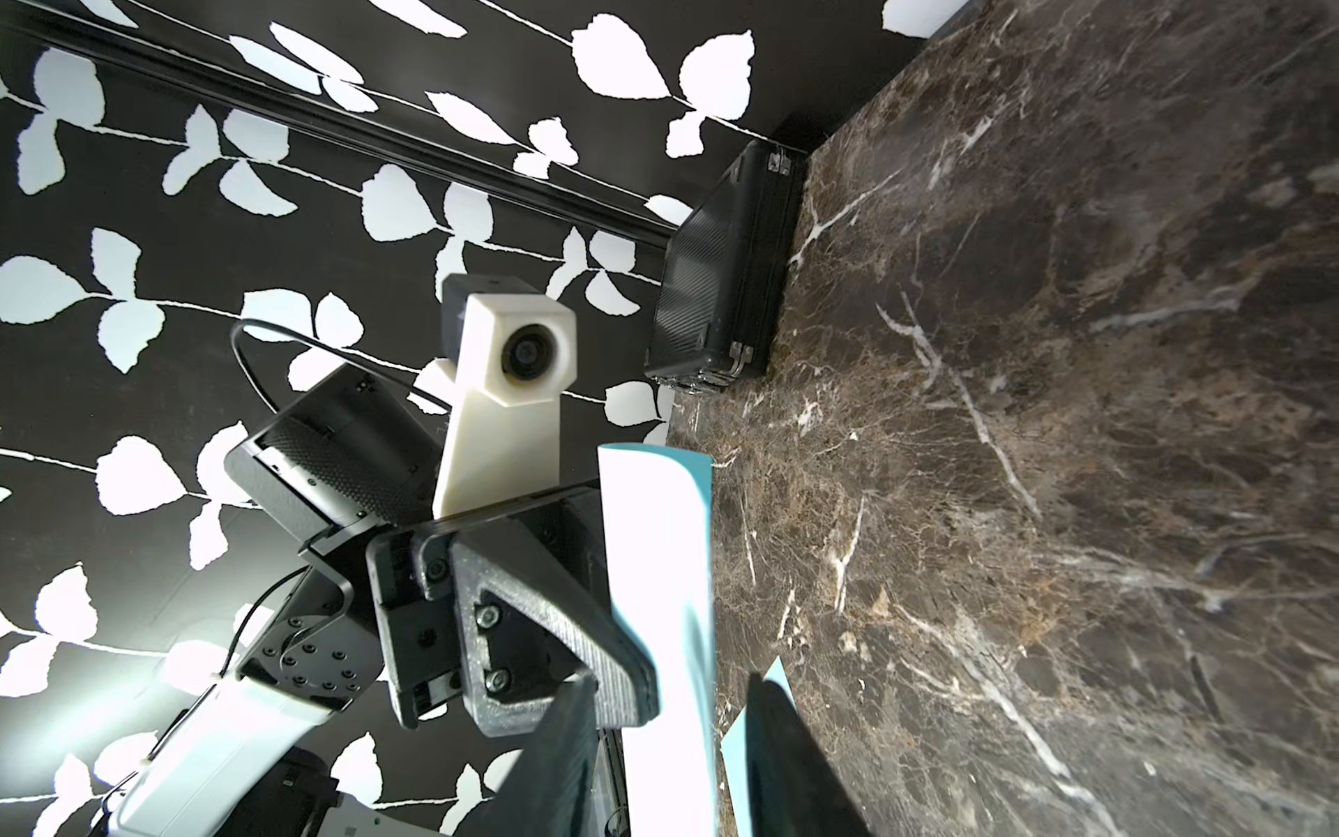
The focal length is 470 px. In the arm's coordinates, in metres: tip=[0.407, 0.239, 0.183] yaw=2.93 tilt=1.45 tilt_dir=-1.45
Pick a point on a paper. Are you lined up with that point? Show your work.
Paper: at (653, 552)
Where the gripper would land if lowered straight down: (1211, 769)
Gap right in the picture ≈ 0.001 m
Gap up in the picture ≈ 0.030 m
Picture right, in the arm's axes = (cos(yaw), sin(yaw)) = (cos(2.93), sin(2.93)) = (-0.978, 0.210)
Picture up, in the arm's axes = (-sin(yaw), cos(yaw)) = (-0.210, -0.978)
Move = gap right · picture right + gap up · picture up = 0.001 · (-0.978, 0.210) + 0.030 · (-0.210, -0.978) = (-0.007, -0.029) m
New position = tip + move = (0.407, 0.239) + (-0.007, -0.029) = (0.400, 0.210) m
Distance to move = √((-0.007)² + (-0.029)²) = 0.030 m
Lined up (within 0.02 m)? 0.030 ≥ 0.02, so no
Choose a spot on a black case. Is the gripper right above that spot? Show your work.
Black case: at (724, 276)
Where the gripper would land if lowered straight down: (1211, 769)
Gap right in the picture ≈ -0.101 m
Gap up in the picture ≈ 0.378 m
Picture right, in the arm's axes = (cos(yaw), sin(yaw)) = (cos(2.93), sin(2.93)) = (-0.978, 0.210)
Picture up, in the arm's axes = (-sin(yaw), cos(yaw)) = (-0.210, -0.978)
Move = gap right · picture right + gap up · picture up = -0.101 · (-0.978, 0.210) + 0.378 · (-0.210, -0.978) = (0.019, -0.391) m
New position = tip + move = (0.407, 0.239) + (0.019, -0.391) = (0.426, -0.152) m
Distance to move = √(0.019² + (-0.391)²) = 0.391 m
Lined up (within 0.02 m)? 0.391 ≥ 0.02, so no
